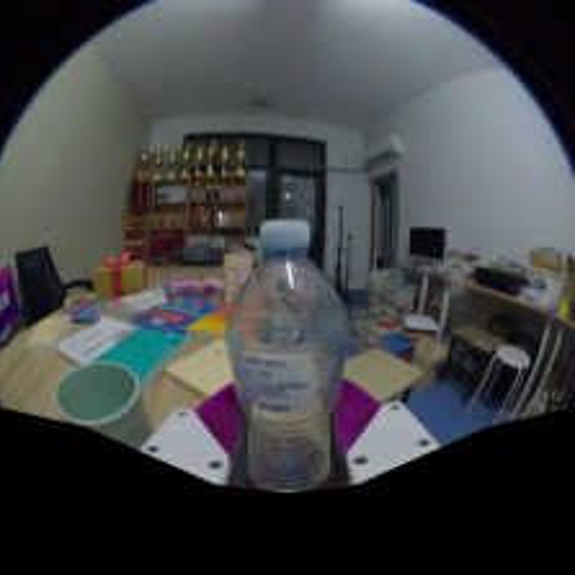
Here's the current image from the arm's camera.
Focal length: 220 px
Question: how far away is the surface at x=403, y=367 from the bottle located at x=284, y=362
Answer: Roughly 1.04 m

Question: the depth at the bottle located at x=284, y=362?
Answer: Roughly 0.08 m

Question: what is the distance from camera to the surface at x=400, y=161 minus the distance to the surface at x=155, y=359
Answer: Roughly 2.22 m

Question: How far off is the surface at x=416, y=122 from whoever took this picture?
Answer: Roughly 1.95 m

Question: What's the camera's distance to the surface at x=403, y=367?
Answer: Roughly 0.90 m

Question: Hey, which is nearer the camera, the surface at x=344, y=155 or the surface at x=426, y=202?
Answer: The surface at x=426, y=202

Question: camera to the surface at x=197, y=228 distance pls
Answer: Roughly 2.87 m

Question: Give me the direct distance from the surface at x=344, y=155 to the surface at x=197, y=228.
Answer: Roughly 2.76 m

